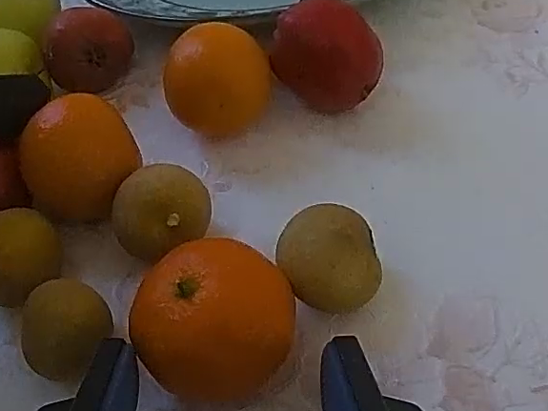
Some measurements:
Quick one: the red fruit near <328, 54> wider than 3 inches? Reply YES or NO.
NO.

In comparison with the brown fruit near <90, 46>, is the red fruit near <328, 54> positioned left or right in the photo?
right

